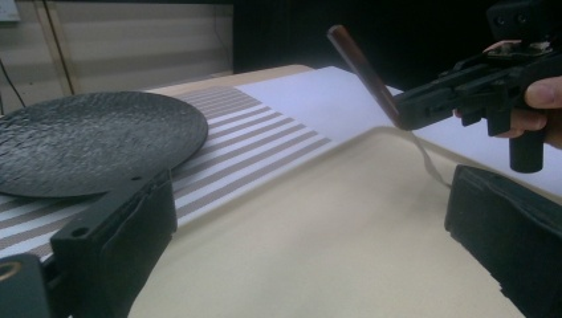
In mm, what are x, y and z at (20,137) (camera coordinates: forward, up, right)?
(285, 22, -260)

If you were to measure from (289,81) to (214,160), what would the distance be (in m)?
0.299

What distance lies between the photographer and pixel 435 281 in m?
0.212

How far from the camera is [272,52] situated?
4.890 ft

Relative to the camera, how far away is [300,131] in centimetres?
38.8

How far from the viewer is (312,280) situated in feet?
0.663

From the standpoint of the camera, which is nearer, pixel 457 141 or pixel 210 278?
pixel 210 278

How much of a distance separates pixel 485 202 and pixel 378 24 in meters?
1.181

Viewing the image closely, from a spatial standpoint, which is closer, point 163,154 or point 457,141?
point 163,154

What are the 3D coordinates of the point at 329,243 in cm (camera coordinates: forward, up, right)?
(23.1, -6.8, 3.9)

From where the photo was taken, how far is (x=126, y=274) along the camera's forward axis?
0.218ft

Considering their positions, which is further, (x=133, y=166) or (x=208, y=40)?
(x=208, y=40)

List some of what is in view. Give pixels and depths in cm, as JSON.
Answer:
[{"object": "dark round plate", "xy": [93, 139], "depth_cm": 30.7}]

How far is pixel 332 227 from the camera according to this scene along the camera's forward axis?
246 mm

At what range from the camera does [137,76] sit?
1.454 metres

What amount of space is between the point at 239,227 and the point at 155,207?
16.0cm

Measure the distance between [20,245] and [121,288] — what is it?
0.203 m

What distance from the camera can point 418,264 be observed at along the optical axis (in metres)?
0.224
